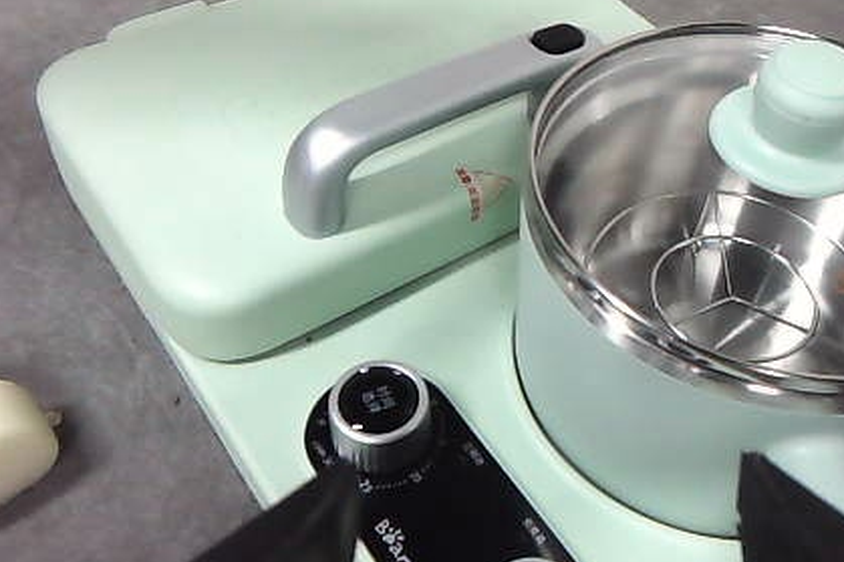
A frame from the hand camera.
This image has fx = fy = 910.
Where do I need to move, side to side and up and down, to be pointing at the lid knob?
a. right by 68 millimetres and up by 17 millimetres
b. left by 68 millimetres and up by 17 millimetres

a

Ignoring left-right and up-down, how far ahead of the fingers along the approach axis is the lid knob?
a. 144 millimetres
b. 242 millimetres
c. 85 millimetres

a

